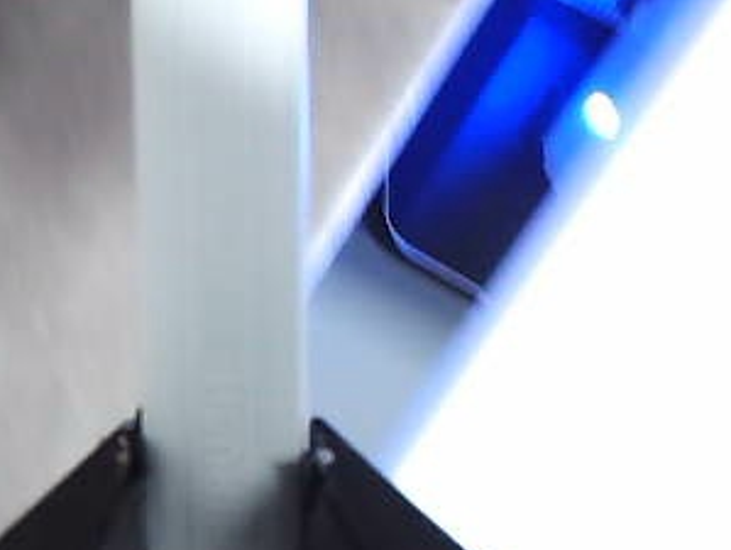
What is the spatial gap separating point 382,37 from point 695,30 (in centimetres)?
6.0

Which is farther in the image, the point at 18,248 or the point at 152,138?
the point at 18,248

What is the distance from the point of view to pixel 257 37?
0.110 m

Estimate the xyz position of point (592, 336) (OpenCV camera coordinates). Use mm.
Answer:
(45, 12, 232)

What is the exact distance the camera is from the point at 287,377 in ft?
0.381

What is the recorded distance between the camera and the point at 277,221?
0.370 feet

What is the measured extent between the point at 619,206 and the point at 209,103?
13.3 cm

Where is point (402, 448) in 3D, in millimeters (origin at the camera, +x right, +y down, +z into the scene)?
(8, 37, 240)

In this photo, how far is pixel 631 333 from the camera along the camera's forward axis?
23.3 centimetres

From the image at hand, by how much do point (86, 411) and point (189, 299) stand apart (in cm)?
12.9

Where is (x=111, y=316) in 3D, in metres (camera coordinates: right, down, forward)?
(-0.053, 0.009, 0.227)

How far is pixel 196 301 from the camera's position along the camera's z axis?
0.372 ft

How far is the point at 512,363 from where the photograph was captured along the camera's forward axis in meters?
0.233

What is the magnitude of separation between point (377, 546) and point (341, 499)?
1.0 centimetres

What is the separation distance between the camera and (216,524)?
118 mm

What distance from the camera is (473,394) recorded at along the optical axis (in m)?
0.234

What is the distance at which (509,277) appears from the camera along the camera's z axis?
23.4 cm

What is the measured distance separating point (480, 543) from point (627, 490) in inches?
1.27

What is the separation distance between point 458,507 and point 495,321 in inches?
1.60
